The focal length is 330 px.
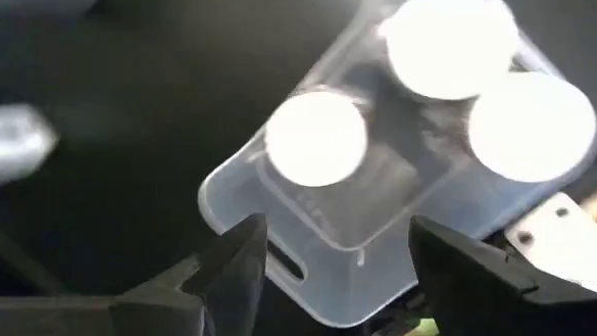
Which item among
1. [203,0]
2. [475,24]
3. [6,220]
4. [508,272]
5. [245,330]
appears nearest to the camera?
[508,272]

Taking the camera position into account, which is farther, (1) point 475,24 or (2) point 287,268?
(2) point 287,268

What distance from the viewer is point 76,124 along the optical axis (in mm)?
321

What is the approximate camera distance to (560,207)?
0.23 meters

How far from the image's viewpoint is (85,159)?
12.98 inches

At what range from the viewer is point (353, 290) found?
0.24 m

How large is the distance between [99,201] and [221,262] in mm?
327

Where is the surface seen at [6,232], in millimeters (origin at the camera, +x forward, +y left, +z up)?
(381, 331, -73)

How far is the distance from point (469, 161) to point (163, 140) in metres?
0.26

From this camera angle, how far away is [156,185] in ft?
1.04

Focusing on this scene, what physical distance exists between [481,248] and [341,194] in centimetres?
20.2

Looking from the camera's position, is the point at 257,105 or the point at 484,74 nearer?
the point at 484,74

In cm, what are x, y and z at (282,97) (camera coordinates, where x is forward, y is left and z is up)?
(27.0, 1.3, 5.7)

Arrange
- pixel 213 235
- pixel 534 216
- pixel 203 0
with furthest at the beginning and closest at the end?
pixel 213 235, pixel 203 0, pixel 534 216

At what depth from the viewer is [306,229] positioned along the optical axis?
0.924ft

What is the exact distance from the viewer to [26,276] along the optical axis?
394mm

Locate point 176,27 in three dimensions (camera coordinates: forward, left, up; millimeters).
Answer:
(274, 101, 116)

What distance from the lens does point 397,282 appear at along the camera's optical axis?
21.3 cm

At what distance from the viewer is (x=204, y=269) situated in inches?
2.66

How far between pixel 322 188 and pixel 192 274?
8.65 inches

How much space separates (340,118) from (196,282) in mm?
108

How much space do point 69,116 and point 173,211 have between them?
13.4 centimetres

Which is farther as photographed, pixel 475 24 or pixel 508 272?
pixel 475 24
